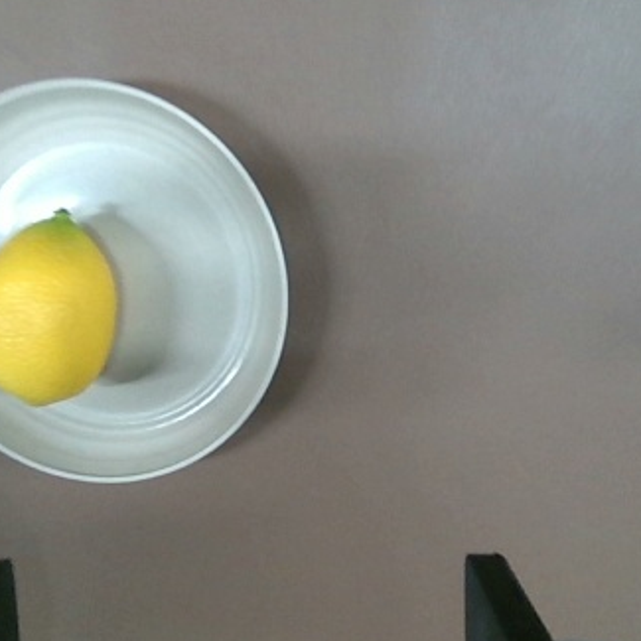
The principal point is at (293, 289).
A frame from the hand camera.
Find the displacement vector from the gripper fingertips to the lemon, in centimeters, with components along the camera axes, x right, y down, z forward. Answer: [-9.7, -4.9, 16.7]
